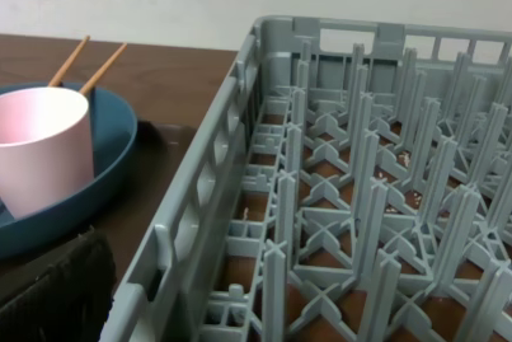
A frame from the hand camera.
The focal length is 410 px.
To centre the pale pink cup at pixel <23, 130> in the shot, which way should the camera pan, right or left? -> left
Nudging the pale pink cup at pixel <23, 130> so it sits further from the image's vertical centre line means moving it which way, right or left? -> left
